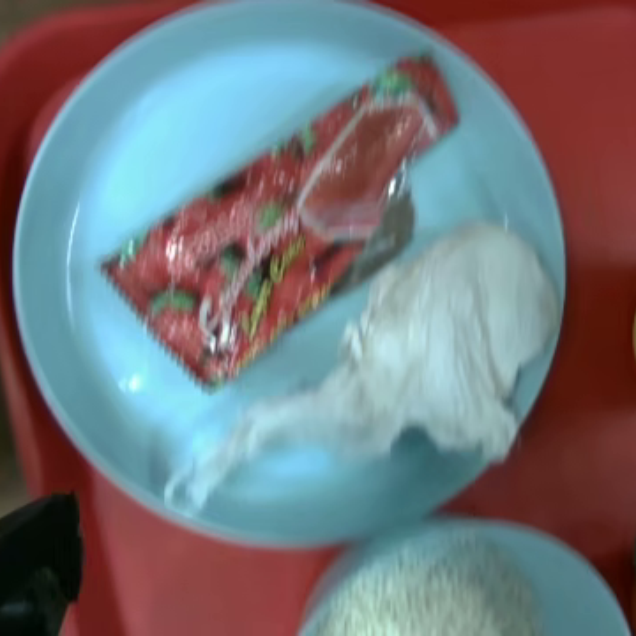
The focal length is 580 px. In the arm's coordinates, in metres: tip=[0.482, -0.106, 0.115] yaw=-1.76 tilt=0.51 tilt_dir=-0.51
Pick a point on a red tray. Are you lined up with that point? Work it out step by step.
Red tray: pixel (628, 76)
Where the gripper would land: (309, 428)
Offset right in the image: about 0.132 m
Offset up in the image: about 0.139 m
Image right, in the arm's axes = (cos(yaw), sin(yaw)) = (cos(-1.76), sin(-1.76)) = (-0.188, -0.982)
Image up, in the arm's axes = (-sin(yaw), cos(yaw)) = (0.982, -0.188)
Move = offset right * image right + offset up * image up = 0.132 * (-0.188, -0.982) + 0.139 * (0.982, -0.188) = (0.112, -0.156) m
Target = tip + move = (0.482, -0.106) + (0.112, -0.156) = (0.594, -0.262) m
Distance to move = sqrt(0.112^2 + (-0.156)^2) = 0.192 m
Lined up (within 0.02 m)? 0.192 >= 0.02, so no
